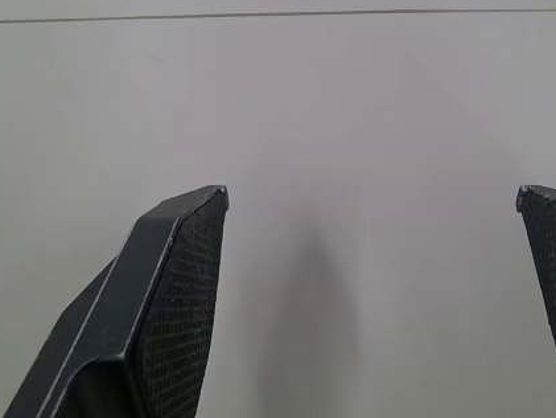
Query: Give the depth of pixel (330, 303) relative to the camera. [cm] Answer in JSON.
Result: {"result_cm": 13.3}
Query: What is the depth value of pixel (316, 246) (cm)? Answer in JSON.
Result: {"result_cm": 14.2}
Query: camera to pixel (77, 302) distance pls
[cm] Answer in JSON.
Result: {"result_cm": 6.4}
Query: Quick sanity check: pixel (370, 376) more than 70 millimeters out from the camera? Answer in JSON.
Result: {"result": true}
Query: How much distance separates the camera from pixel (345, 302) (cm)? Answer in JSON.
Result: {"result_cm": 13.3}
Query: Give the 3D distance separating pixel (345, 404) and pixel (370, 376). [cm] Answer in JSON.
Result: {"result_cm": 0.9}
